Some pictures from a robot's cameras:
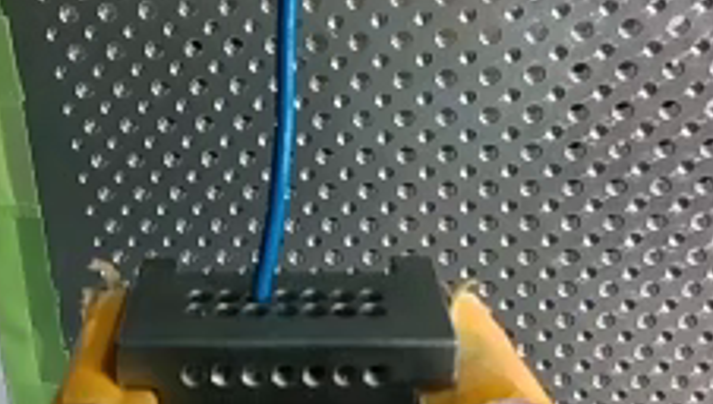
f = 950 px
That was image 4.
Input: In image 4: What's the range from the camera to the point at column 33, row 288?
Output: 0.537 m
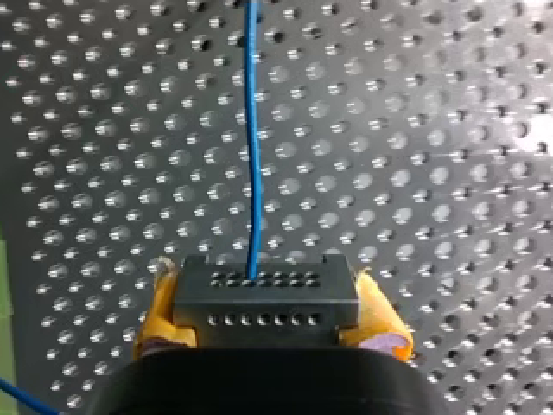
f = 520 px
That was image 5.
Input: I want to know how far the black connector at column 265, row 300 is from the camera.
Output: 0.114 m
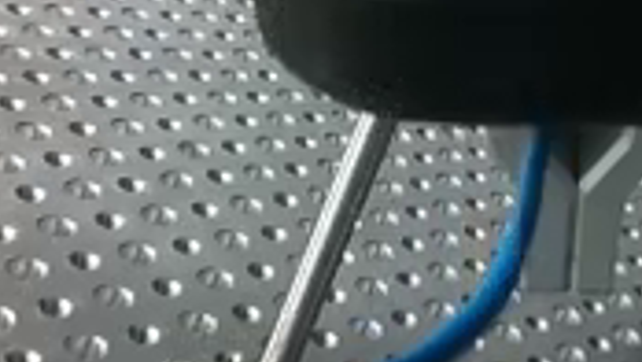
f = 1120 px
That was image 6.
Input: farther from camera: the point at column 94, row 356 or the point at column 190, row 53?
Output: The point at column 190, row 53
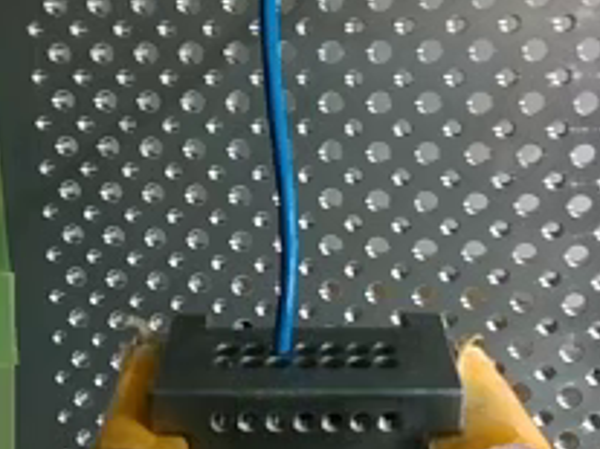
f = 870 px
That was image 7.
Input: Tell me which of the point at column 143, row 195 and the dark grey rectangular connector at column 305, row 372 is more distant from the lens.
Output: The point at column 143, row 195
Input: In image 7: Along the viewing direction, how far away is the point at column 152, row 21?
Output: 0.372 m
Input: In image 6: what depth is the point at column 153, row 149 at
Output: 0.337 m
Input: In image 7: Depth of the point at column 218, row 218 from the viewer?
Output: 0.385 m
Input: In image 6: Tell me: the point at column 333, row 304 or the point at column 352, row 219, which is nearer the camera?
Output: The point at column 352, row 219
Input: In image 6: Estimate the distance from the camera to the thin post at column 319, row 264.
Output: 0.234 m
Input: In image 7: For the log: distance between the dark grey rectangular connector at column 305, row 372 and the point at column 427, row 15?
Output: 0.257 m
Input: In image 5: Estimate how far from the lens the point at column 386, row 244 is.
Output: 0.285 m
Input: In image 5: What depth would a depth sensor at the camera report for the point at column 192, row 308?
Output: 0.114 m
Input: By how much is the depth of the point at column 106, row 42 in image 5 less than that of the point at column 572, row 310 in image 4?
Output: 0.230 m
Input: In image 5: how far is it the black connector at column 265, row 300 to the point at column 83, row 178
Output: 0.214 m
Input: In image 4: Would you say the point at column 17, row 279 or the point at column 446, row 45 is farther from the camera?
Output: The point at column 17, row 279
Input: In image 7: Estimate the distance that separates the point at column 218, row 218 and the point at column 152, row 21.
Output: 0.088 m
